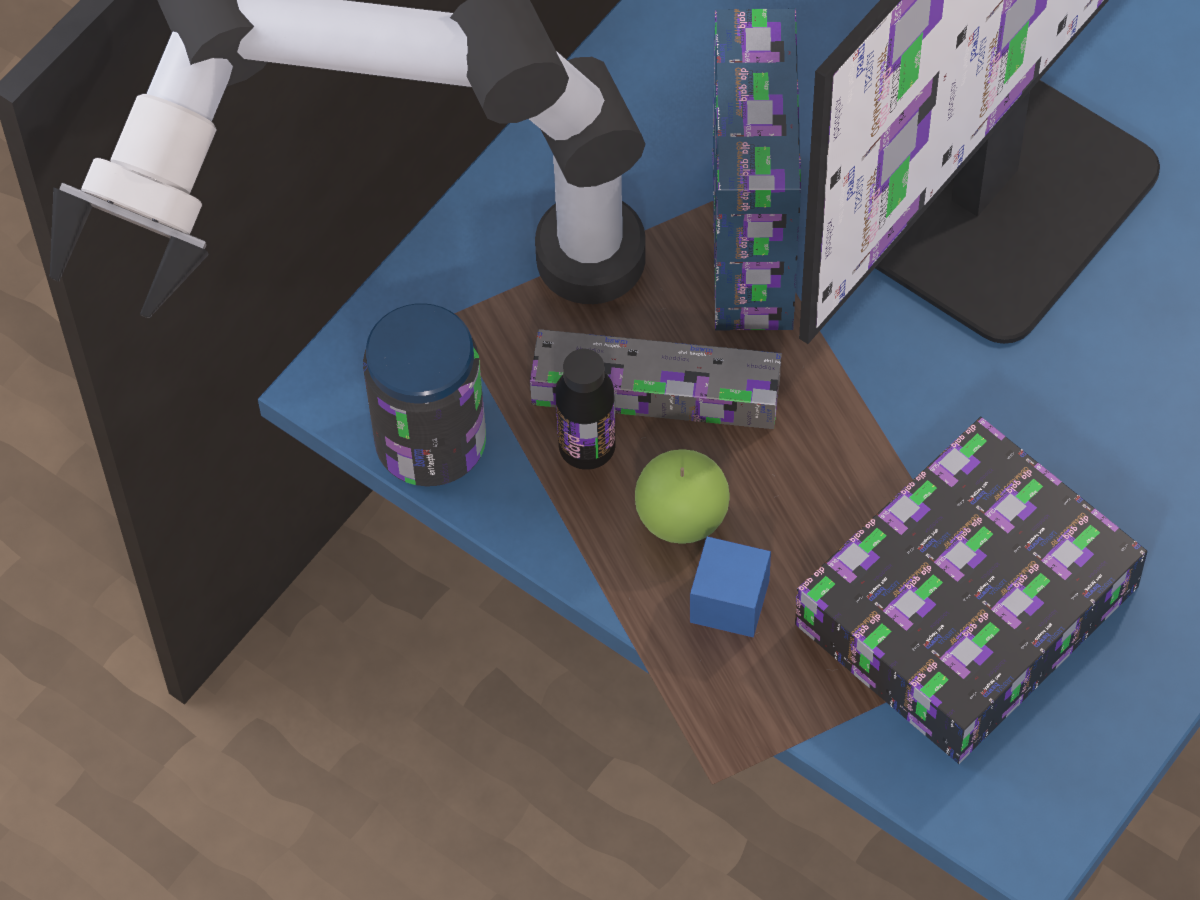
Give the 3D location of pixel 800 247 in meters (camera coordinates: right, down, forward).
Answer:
(0.156, -0.158, 2.752)

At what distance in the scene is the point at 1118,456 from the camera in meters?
2.66

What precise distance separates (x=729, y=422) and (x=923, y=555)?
0.675 ft

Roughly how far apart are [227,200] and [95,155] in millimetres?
243

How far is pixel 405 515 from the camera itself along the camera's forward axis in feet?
11.56

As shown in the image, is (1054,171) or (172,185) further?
(1054,171)

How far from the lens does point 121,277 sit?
2825 millimetres

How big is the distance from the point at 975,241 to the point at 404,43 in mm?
522

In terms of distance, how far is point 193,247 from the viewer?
98.71 inches

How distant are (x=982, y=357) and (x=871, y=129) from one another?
36.8cm

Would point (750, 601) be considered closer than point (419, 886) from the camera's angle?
Yes

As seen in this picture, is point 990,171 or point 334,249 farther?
point 334,249

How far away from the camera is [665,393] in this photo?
2.65 metres

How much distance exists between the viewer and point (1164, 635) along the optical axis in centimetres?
258.4

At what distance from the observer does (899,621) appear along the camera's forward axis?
2.53 m

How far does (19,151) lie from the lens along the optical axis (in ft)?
8.52

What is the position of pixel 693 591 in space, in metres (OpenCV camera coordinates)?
(0.068, 0.102, 2.554)

